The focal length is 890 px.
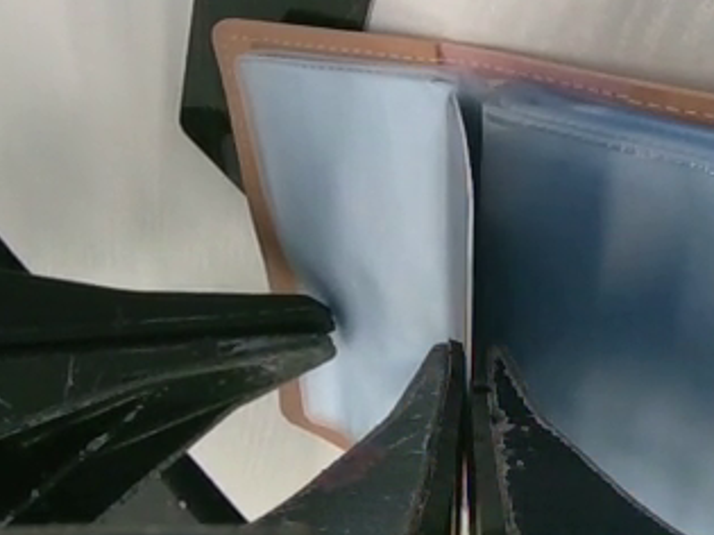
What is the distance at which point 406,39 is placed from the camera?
0.162m

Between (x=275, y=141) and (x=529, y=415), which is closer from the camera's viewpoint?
(x=529, y=415)

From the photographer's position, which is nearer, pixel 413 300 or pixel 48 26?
pixel 413 300

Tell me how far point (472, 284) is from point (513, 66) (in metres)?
0.040

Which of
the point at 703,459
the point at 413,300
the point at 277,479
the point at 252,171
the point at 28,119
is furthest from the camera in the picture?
the point at 28,119

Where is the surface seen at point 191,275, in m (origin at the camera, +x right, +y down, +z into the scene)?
(-0.045, 0.002, 0.260)

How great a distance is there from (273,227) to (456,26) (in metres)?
0.074

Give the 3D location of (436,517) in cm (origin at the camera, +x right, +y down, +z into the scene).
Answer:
(0.7, 2.3, 8.2)

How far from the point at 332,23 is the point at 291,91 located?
17mm

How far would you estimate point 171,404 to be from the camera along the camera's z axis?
0.651ft

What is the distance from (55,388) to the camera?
17.4 centimetres

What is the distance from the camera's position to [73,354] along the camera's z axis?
178 mm

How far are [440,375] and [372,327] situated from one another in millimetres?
71

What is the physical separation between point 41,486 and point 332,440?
0.218 feet

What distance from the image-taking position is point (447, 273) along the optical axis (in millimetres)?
169

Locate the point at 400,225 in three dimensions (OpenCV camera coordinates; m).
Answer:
(0.009, -0.008, 0.175)

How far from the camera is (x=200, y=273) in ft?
0.838

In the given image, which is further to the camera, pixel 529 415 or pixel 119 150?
pixel 119 150

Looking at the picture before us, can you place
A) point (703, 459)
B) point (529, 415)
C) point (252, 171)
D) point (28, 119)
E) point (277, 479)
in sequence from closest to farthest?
point (529, 415), point (703, 459), point (252, 171), point (277, 479), point (28, 119)

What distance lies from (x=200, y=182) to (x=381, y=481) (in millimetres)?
161

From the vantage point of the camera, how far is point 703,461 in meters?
0.135

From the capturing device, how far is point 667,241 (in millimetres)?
127

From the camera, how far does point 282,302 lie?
198 millimetres
